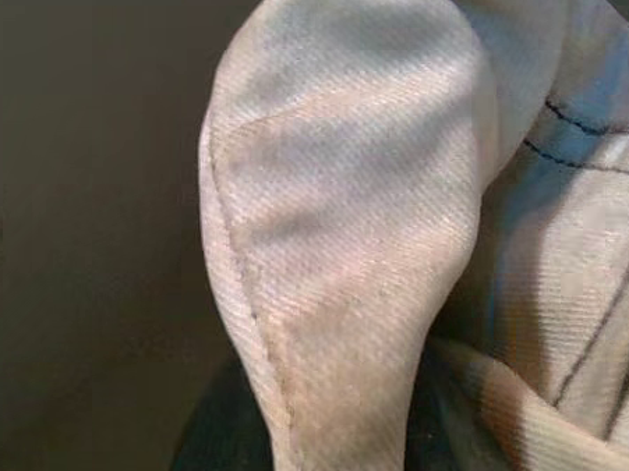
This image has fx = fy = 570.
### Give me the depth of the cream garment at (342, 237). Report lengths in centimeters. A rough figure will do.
7 centimeters

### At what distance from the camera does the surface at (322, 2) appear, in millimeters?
91 millimeters

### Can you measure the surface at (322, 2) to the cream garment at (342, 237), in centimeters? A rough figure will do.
4 centimeters

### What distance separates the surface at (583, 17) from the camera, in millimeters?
120 millimeters

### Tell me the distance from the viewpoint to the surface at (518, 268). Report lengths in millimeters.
99 millimeters

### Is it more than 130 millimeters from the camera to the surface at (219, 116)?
No

